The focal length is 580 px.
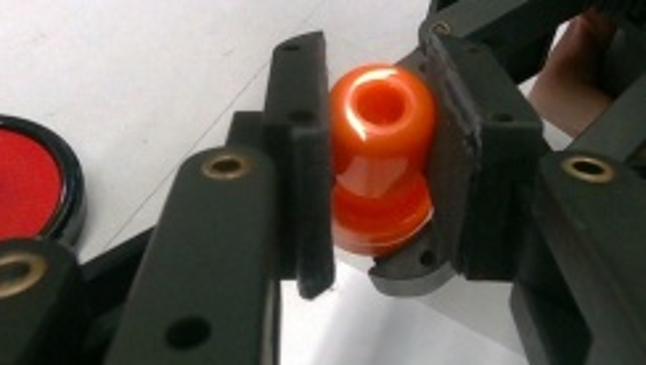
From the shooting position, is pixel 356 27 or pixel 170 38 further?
pixel 356 27

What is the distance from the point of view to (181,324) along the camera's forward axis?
5.4cm

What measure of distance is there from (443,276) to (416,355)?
81mm

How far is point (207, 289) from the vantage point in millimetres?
57

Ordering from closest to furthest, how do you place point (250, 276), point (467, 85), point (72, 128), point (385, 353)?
point (250, 276)
point (467, 85)
point (385, 353)
point (72, 128)

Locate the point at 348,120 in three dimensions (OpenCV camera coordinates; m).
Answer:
(0.004, -0.010, 0.096)

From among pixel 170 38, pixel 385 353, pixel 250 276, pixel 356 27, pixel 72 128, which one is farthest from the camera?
pixel 356 27

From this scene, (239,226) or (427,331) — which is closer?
(239,226)

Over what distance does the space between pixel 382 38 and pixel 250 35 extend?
67 mm

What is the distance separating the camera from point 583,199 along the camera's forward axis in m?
0.067

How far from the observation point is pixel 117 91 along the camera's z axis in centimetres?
23.5

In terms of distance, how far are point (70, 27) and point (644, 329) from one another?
25.7 cm

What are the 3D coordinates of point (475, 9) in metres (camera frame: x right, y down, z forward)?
(0.037, -0.043, 0.138)

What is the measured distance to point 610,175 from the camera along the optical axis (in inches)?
2.80

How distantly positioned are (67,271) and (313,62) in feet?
0.163

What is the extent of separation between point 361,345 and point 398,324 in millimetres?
16

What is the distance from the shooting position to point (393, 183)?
0.102 m

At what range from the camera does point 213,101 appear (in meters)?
0.242

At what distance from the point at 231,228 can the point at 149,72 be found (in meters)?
0.198

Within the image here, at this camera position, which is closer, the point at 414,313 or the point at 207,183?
the point at 207,183

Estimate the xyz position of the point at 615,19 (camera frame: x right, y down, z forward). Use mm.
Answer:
(77, -43, 146)

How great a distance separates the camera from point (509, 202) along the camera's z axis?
0.267ft

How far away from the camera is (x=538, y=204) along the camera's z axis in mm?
73
